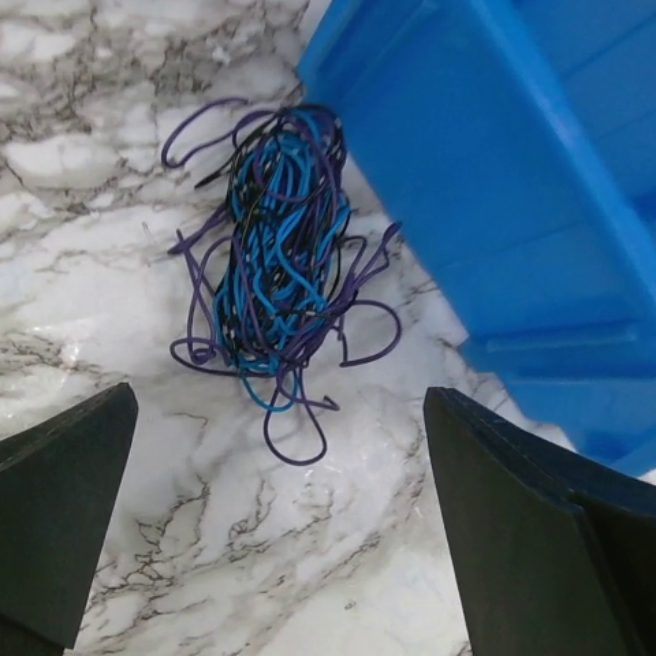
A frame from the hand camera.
### If we only count the gripper's forward direction, how far is the blue bin seen at (545,142) from the fingertips?
2.3 inches.

### State the lateral offset of the blue bin seen at (545,142) with respect to the gripper tips.
3.0 inches right.

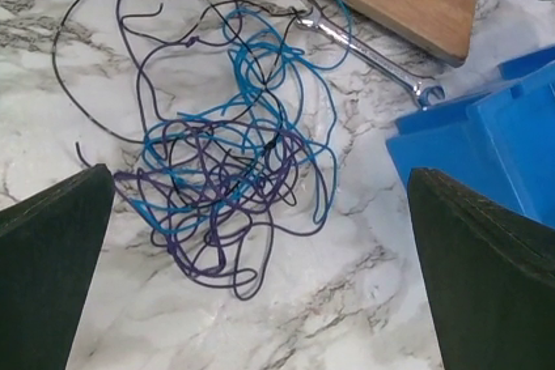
### If we only count the gripper's forward direction, how far is the blue bin seen at (519,140) from the fingertips?
7.7 inches.

### State the lateral offset of the blue bin seen at (519,140) with respect to the gripper tips.
8.5 inches right.

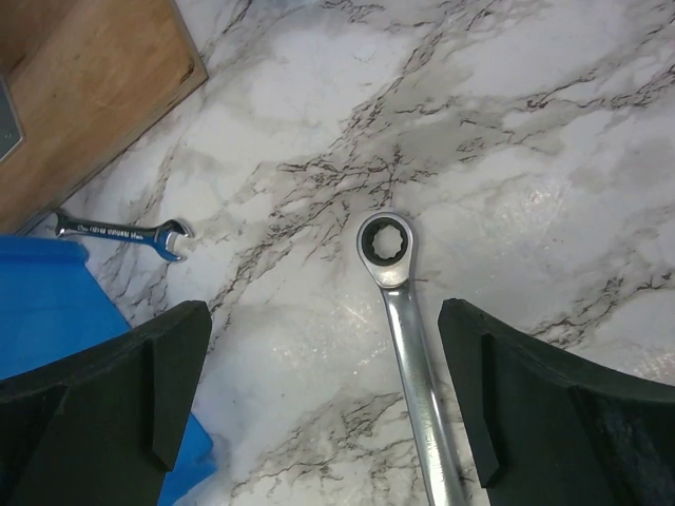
### If we only count the gripper's forward direction, how far is the wrench seen at (392,273) from the fingertips?
2.1 inches.

### State the lateral offset of the blue bin seen at (57,313) with respect to the gripper tips.
7.0 inches left.

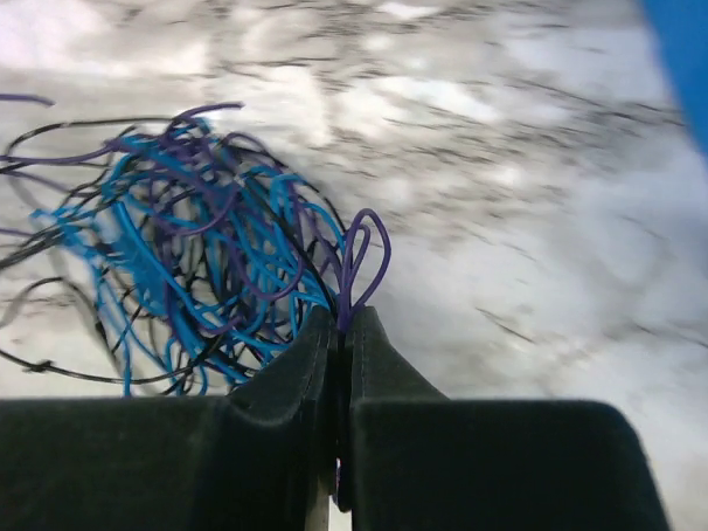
### If we only count the gripper's forward direction, how far is the blue bin seen at (692,9) from the fingertips?
2.8 inches.

### State the lateral offset of the blue bin seen at (692,9) with respect to the gripper tips.
4.4 inches right.

